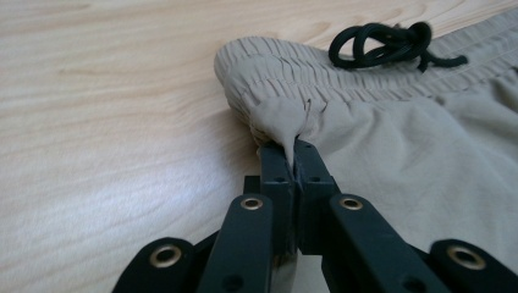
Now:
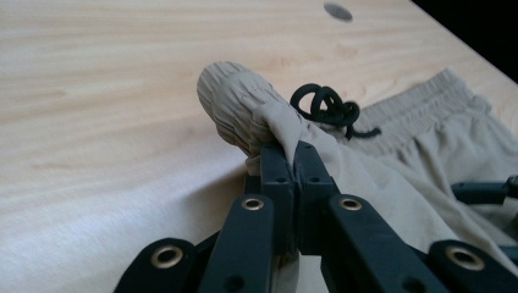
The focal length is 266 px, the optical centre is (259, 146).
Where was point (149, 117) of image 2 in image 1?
[176, 30]
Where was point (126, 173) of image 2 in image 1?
[151, 81]
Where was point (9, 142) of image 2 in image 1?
[36, 49]
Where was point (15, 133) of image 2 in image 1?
[41, 41]
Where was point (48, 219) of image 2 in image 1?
[73, 119]
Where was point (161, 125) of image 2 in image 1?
[189, 37]
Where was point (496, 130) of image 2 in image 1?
out of view
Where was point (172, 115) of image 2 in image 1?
[200, 28]
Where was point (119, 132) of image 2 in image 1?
[144, 43]
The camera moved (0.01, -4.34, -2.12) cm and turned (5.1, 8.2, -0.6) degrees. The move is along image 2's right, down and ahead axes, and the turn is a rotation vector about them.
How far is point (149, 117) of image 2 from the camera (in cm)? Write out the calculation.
Same point in image 1: (176, 30)
Lens distortion: small
Corrected for the turn = (176, 30) rotated by (-5.1, -8.2, 0.6) degrees = (137, 51)
Shift in y = 51 - 117 = -66 px
Pixels from centre = 51 - 146 = -95 px
Depth = (focal length · move down - pixels from centre · move ahead) / shift = (266 · (-4.34) - (-95) · (-2.12)) / (-66) = (-1154.44 - 201.4) / (-66) = -1355.84 / (-66) = 20.5 cm
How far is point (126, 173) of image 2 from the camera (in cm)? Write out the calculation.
Same point in image 1: (151, 81)
Lens distortion: small
Corrected for the turn = (151, 81) rotated by (-5.1, -8.2, 0.6) degrees = (107, 101)
Shift in y = 101 - 173 = -72 px
Pixels from centre = 101 - 146 = -45 px
Depth = (focal length · move down - pixels from centre · move ahead) / shift = (266 · (-4.34) - (-45) · (-2.12)) / (-72) = (-1154.44 - 95.4) / (-72) = -1249.84 / (-72) = 17.4 cm
